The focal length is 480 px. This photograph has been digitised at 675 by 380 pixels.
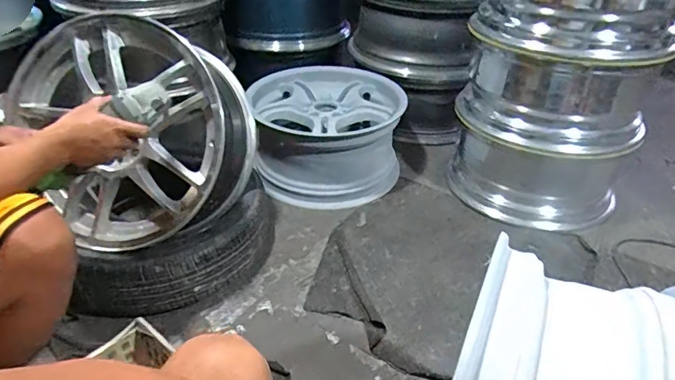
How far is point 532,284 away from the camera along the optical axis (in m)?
0.560

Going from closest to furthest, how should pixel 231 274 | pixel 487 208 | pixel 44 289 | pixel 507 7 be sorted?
pixel 44 289 < pixel 231 274 < pixel 507 7 < pixel 487 208

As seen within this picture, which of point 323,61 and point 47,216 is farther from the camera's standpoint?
point 323,61

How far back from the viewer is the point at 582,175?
122.4 cm

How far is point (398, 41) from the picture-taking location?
157.6cm

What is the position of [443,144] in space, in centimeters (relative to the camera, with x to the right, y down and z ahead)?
(35.1, -15.2, 157.9)

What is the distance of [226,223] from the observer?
1.031 metres

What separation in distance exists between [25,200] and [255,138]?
616mm

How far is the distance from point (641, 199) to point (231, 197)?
1.100m

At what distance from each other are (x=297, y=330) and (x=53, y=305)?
48.4 cm

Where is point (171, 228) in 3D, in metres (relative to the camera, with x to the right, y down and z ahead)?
(-0.325, 0.075, 0.929)

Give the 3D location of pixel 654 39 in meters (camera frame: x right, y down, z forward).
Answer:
(0.691, -0.327, 1.036)

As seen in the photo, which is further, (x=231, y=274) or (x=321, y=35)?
(x=321, y=35)

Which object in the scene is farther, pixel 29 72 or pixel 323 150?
pixel 323 150

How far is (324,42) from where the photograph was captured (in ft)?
5.831

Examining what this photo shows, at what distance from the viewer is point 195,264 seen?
95.8 cm

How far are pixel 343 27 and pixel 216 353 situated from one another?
1.571 m

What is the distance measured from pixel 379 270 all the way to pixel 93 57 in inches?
31.51

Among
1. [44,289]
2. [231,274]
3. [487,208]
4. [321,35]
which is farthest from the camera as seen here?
[321,35]

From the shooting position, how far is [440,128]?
62.85 inches

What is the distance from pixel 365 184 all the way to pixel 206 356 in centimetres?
94.9

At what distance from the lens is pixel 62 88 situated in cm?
104.8

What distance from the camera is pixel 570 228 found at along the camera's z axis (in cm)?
124.0
